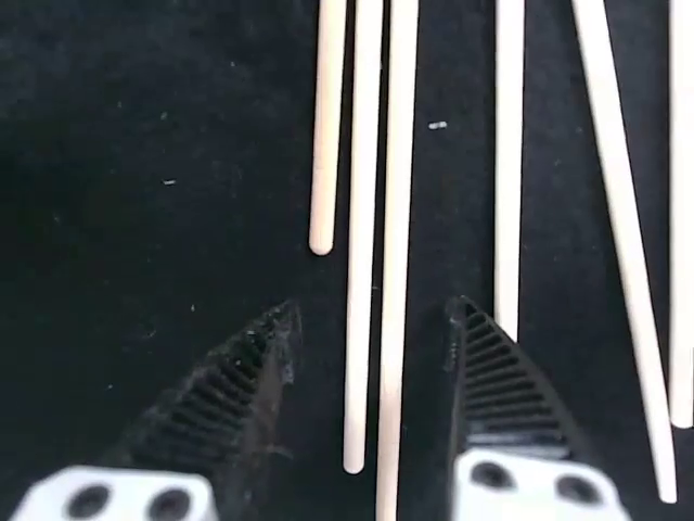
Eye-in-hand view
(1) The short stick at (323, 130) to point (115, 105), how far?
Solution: 0.047 m
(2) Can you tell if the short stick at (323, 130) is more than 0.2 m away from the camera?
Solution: No
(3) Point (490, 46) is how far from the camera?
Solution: 0.113 m
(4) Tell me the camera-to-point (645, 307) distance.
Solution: 0.127 m
